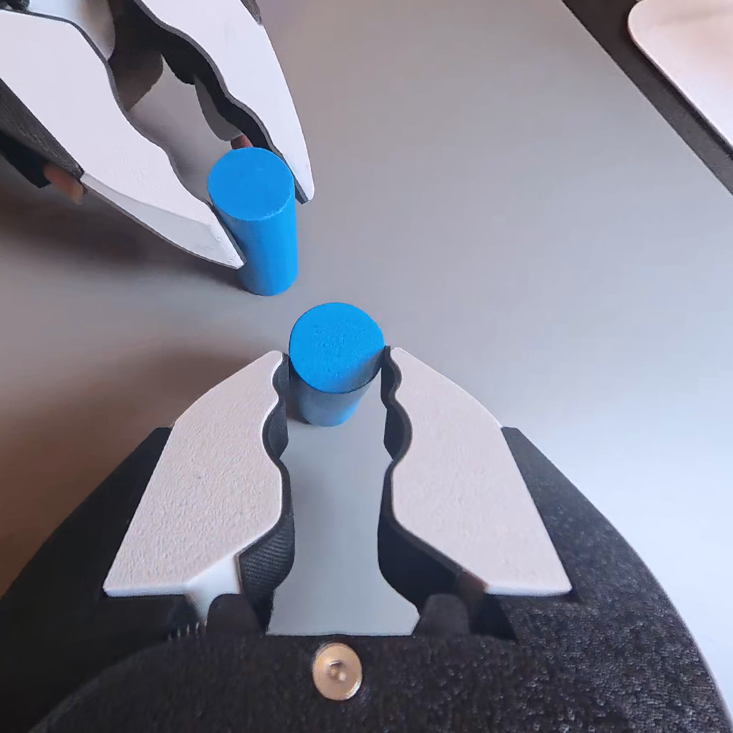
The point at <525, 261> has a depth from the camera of two hundred twenty-three millimetres.
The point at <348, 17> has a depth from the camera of two hundred sixty-three millimetres.
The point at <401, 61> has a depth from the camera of two hundred fifty-six millimetres.
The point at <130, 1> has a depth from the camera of one hundred twenty-six millimetres.
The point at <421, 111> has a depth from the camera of two hundred forty-six millimetres.
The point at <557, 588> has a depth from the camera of sixty-three millimetres.
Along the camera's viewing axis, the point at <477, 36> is two hundred seventy millimetres out.
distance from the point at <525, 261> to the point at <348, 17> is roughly one hundred ninety millimetres
